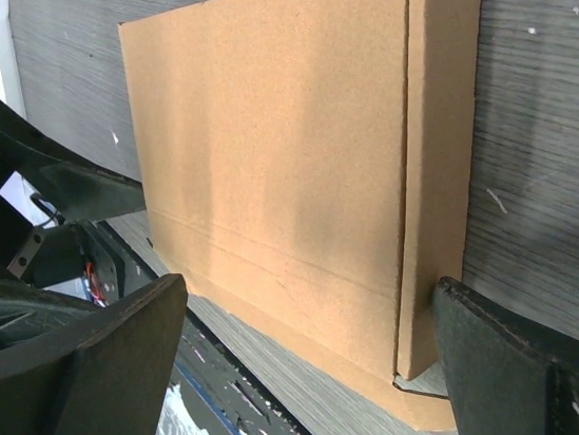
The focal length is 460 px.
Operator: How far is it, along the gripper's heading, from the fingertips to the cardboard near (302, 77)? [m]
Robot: 0.057 m
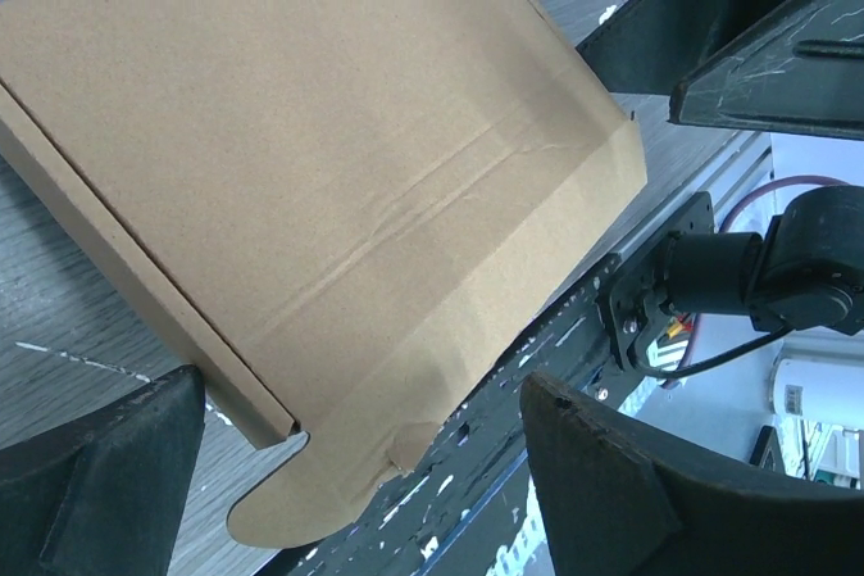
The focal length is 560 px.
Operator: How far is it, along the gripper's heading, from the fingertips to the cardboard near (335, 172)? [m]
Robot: 0.049 m
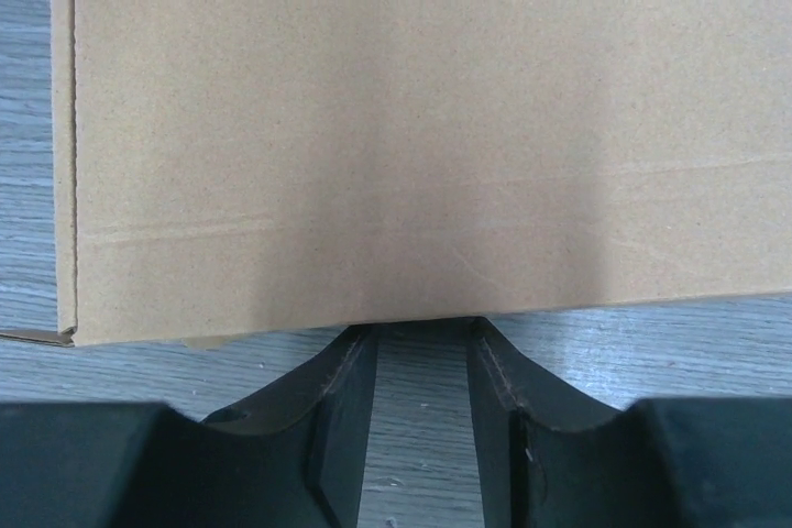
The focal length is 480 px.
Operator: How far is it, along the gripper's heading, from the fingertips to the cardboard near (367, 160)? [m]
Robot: 0.020 m
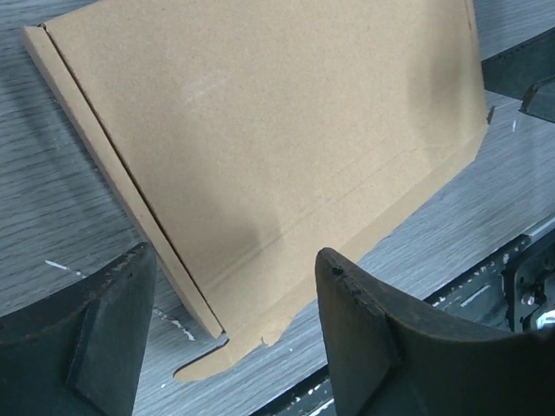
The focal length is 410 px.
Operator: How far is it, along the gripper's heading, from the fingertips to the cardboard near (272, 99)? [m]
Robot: 0.049 m
